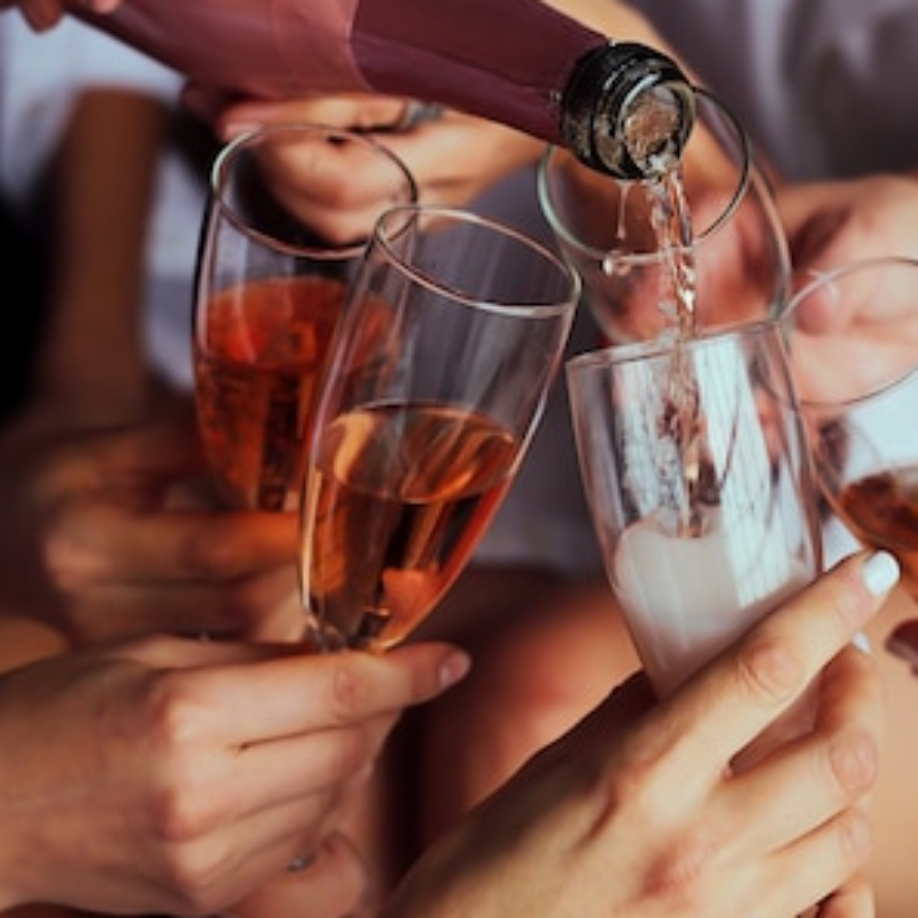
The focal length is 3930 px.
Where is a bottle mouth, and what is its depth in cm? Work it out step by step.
Pixel: (629, 109)
Edge pixels: (613, 41), (641, 177)
Size in the image = sqrt((641 - 613)^2 + (177 - 41)^2) = 139 px
True size ≈ 3.1 cm
Depth = focal length * true size / size in the image = 3930 * 3.1 / 139 = 87.6 cm
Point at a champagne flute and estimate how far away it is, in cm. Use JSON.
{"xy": [273, 375], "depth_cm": 99.9}
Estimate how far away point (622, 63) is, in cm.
87.1
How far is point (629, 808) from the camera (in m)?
0.804
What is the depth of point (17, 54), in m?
1.338
